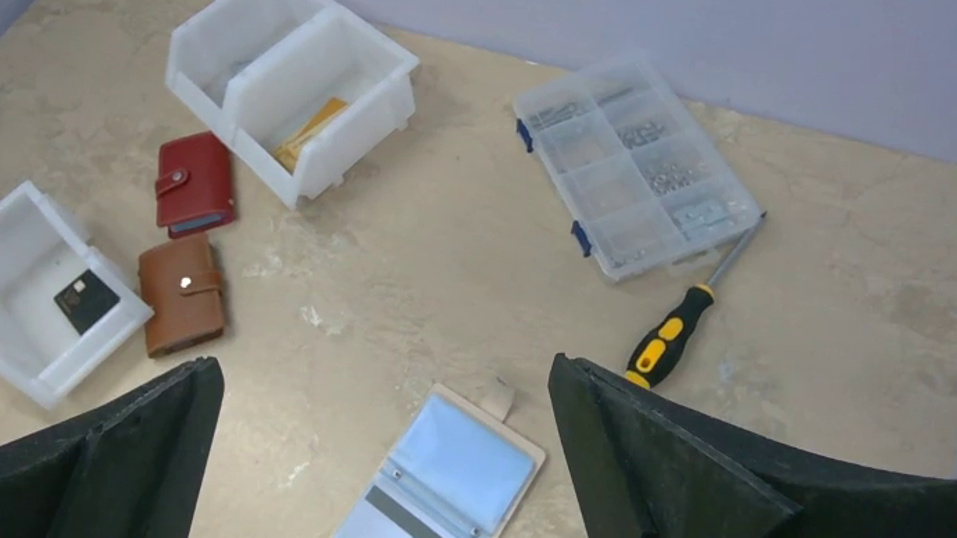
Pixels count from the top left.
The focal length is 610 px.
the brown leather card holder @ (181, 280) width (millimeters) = 76
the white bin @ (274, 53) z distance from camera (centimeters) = 60.3
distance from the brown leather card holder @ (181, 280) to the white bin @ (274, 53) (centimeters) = 24.0
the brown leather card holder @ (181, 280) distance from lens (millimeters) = 567
